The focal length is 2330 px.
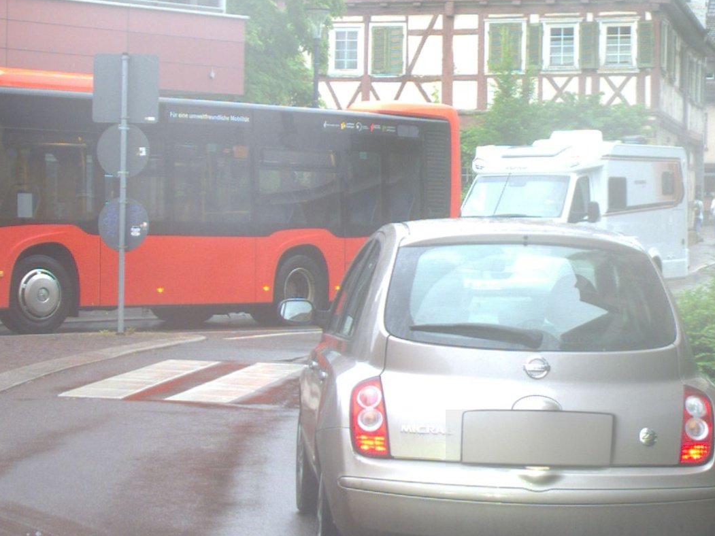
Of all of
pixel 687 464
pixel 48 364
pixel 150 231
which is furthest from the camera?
pixel 150 231

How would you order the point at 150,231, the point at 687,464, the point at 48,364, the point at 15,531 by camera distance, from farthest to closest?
1. the point at 150,231
2. the point at 48,364
3. the point at 15,531
4. the point at 687,464

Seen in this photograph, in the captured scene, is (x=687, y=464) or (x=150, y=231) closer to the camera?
(x=687, y=464)

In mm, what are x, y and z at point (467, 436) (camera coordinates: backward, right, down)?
(-8755, 412, 628)

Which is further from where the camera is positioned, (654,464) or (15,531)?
(15,531)

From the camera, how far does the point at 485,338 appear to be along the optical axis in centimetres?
887

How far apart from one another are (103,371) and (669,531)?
1258cm

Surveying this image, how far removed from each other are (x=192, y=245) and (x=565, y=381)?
20.0 m

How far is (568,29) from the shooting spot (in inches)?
2337

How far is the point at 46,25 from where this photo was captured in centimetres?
3377

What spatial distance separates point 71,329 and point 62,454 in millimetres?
12664

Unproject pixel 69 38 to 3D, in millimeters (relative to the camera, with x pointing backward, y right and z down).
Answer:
(-34015, -4197, -3328)

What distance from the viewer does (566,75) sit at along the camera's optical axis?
5923 cm

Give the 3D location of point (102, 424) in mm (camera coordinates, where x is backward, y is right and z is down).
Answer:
(-16228, -1774, 1079)

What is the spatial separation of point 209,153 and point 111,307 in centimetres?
522

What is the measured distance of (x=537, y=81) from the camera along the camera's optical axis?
5571 cm

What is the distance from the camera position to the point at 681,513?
8718 mm

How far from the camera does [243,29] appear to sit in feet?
121

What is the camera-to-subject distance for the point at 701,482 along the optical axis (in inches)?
344

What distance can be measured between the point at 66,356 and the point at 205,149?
10228mm

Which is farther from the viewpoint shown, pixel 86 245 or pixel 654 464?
pixel 86 245

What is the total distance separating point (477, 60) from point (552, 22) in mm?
2211

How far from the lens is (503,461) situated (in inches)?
343
